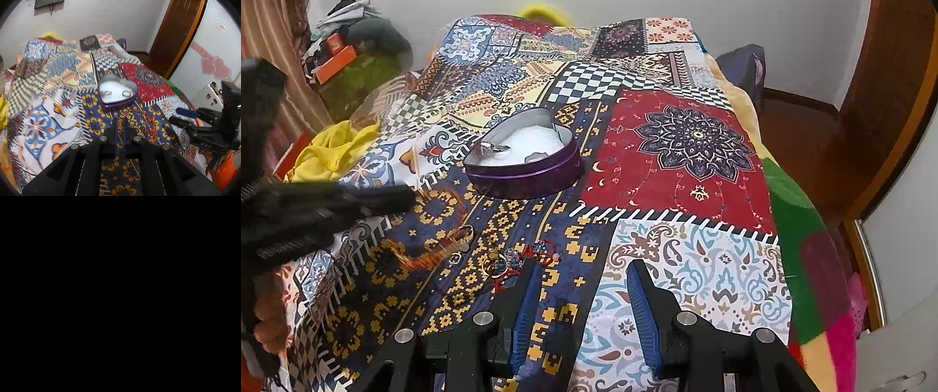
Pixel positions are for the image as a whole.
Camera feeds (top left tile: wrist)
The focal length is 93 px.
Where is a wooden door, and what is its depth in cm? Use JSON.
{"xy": [173, 37], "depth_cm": 125.7}
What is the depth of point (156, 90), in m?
0.273
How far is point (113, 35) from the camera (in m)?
1.312
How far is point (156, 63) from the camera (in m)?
1.853
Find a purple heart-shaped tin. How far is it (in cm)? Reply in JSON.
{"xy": [119, 102], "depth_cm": 19.5}
